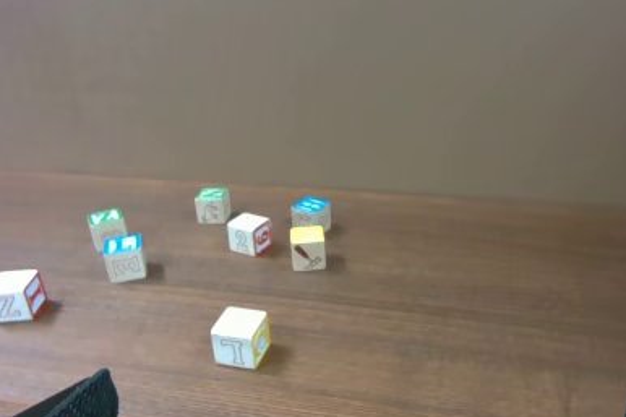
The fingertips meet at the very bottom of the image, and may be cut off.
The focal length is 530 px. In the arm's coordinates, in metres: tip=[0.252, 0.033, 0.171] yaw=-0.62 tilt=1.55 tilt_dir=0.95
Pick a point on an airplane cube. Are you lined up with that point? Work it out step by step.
Airplane cube: pixel (248, 227)
Where the gripper would land if lowered vertically: below the picture
Gap right in the picture: about -0.117 m
Gap up in the picture: about 0.371 m
Picture right, in the arm's axes = (cos(yaw), sin(yaw)) = (cos(-0.62), sin(-0.62)) = (0.814, -0.581)
Picture up, in the arm's axes = (-sin(yaw), cos(yaw)) = (0.581, 0.814)
Move = gap right * picture right + gap up * picture up = -0.117 * (0.814, -0.581) + 0.371 * (0.581, 0.814) = (0.120, 0.370) m
New position = tip + move = (0.252, 0.033) + (0.120, 0.370) = (0.372, 0.403) m
Length of the move = sqrt(0.120^2 + 0.370^2) = 0.389 m
Lined up (within 0.02 m)? 0.389 >= 0.02, so no
